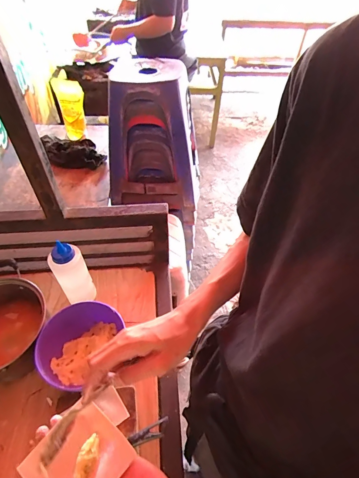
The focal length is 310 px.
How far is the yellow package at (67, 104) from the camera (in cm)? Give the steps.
Endpoints: (60, 69), (83, 138)
Physical span ≈ 33.8 cm
Apparent span = √((83 − 60)² + (138 − 69)²) = 73 px
Distance from the camera = focal length × physical span ÷ apparent span = 310 × 33.8 ÷ 73 = 143.5 cm
